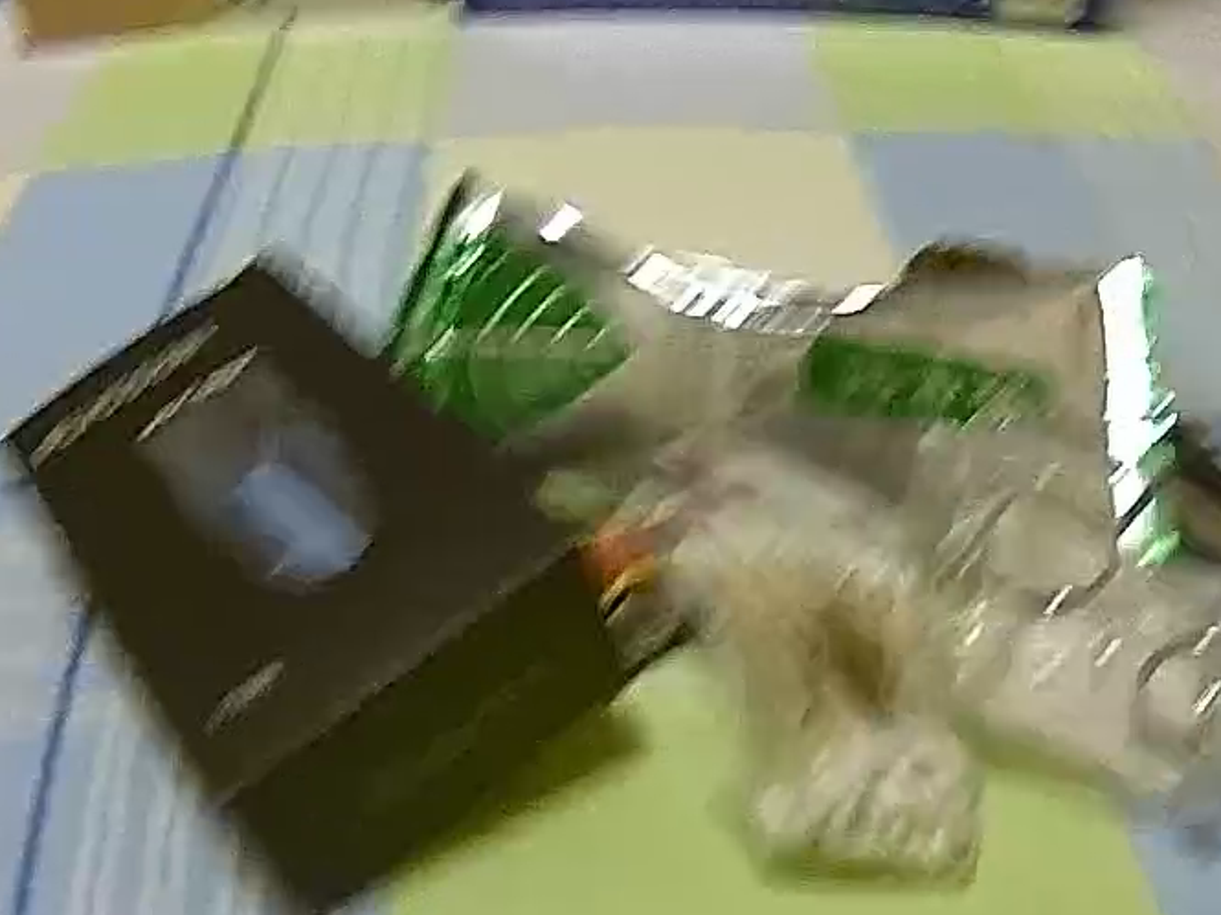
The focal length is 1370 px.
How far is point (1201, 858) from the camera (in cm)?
25.5
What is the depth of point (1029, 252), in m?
0.40
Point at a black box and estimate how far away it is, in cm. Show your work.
Location: (311, 581)
Edge pixels: (138, 690), (497, 447)
Size in the image = sqrt((497 - 138)^2 + (690 - 447)^2) = 434 px
Actual size ≈ 7.8 cm
Distance from the camera = focal length * actual size / size in the image = 1370 * 7.8 / 434 = 24.6 cm
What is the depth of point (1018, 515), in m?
0.29
